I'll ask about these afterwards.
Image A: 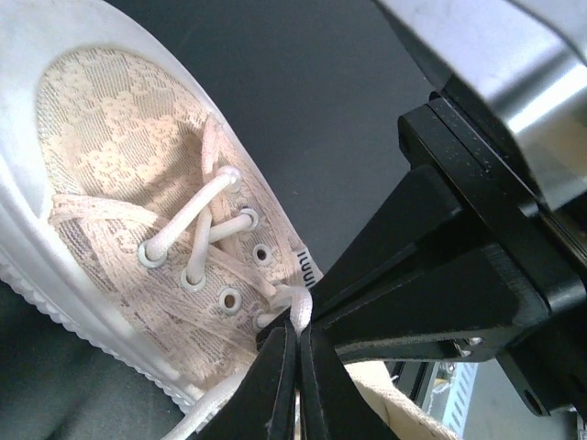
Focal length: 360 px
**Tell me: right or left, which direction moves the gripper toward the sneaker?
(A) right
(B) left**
(B) left

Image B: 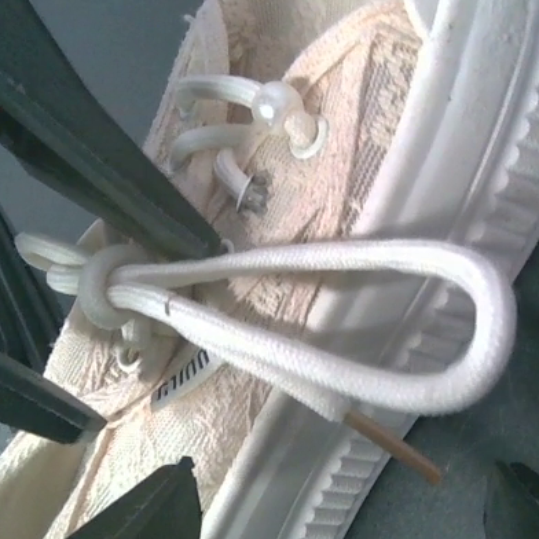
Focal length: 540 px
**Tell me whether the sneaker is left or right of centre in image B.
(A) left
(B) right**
(B) right

